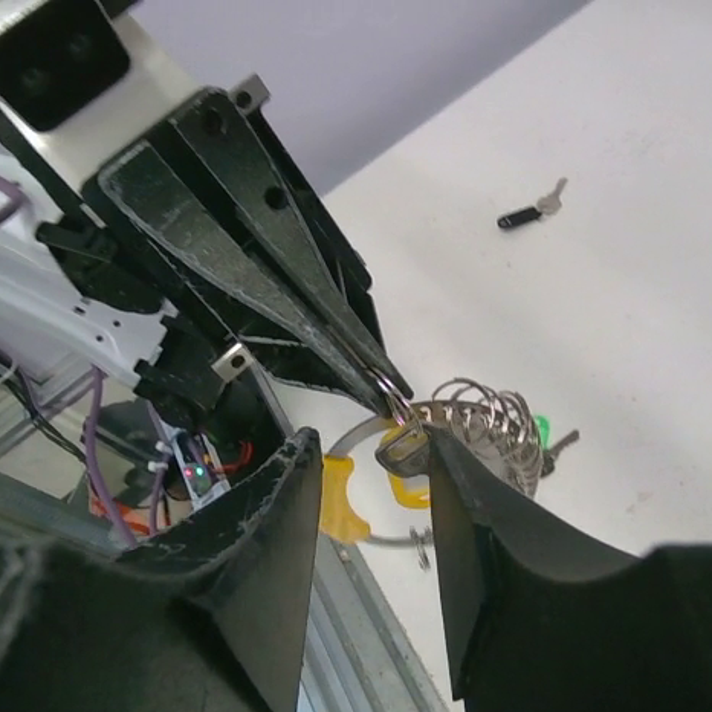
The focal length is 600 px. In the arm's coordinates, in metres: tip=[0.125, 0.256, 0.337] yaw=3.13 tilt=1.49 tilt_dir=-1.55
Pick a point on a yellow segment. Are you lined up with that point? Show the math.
Yellow segment: pixel (343, 527)
Going straight down, the gripper lands at: (564, 653)
Error right in the picture ≈ -0.043 m
Error up in the picture ≈ 0.008 m
Picture right, in the arm's axes = (cos(yaw), sin(yaw)) = (cos(3.13), sin(3.13)) = (-1.000, 0.012)
Picture up, in the arm's axes = (-sin(yaw), cos(yaw)) = (-0.012, -1.000)
Move = error right × picture right + error up × picture up = -0.043 × (-1.000, 0.012) + 0.008 × (-0.012, -1.000) = (0.043, -0.009) m
New position = tip + move = (0.125, 0.256) + (0.043, -0.009) = (0.168, 0.247) m
Distance to move = √(0.043² + (-0.009)²) = 0.044 m
Lined up (within 0.02 m)? 0.044 ≥ 0.02, so no
